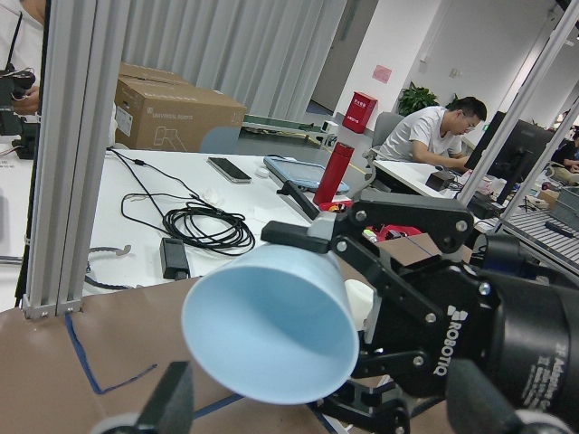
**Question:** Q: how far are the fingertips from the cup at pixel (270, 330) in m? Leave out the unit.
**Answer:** 0.081

